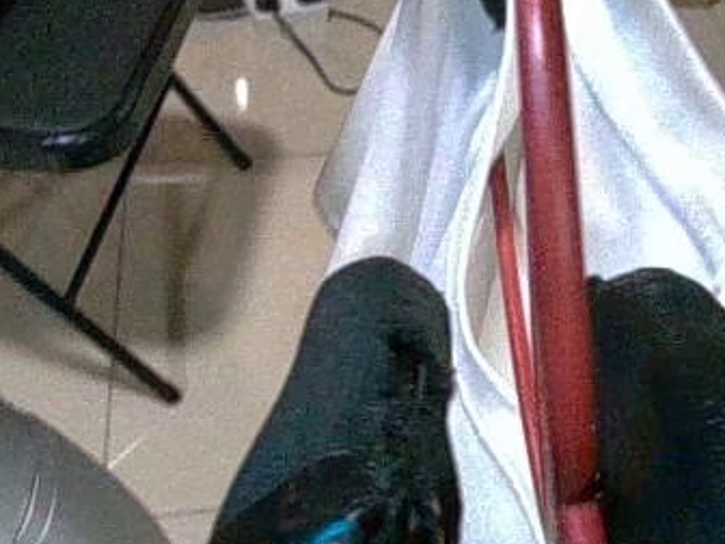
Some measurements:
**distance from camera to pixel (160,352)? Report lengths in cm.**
109.6

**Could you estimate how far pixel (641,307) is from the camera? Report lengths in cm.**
7.9

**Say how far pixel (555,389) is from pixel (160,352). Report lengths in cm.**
105.3

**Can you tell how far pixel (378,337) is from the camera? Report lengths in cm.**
7.6

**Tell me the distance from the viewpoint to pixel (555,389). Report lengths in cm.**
8.0

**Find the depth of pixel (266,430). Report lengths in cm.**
7.3

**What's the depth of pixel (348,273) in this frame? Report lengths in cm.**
8.5

